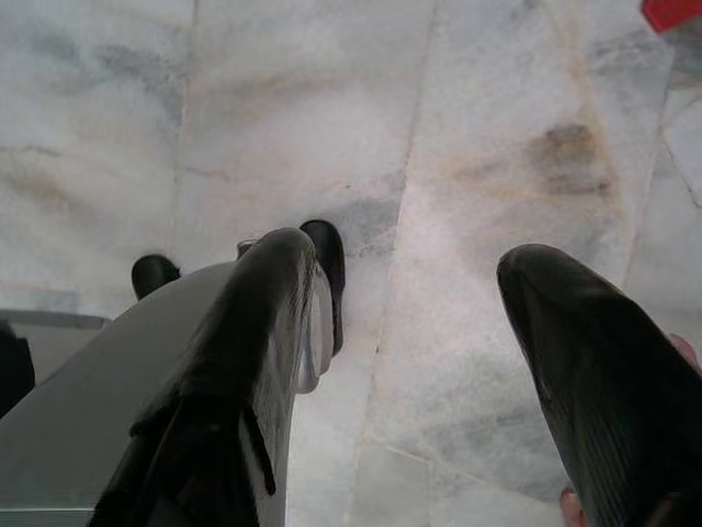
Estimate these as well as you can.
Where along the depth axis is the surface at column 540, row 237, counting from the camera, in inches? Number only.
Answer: 24.5
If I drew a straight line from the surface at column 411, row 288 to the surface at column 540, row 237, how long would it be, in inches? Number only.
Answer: 7.5
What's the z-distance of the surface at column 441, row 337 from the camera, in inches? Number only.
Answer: 25.4
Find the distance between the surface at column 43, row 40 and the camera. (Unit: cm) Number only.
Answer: 61.2
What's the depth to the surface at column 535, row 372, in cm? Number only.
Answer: 8.6
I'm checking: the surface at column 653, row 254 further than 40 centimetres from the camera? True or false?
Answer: true
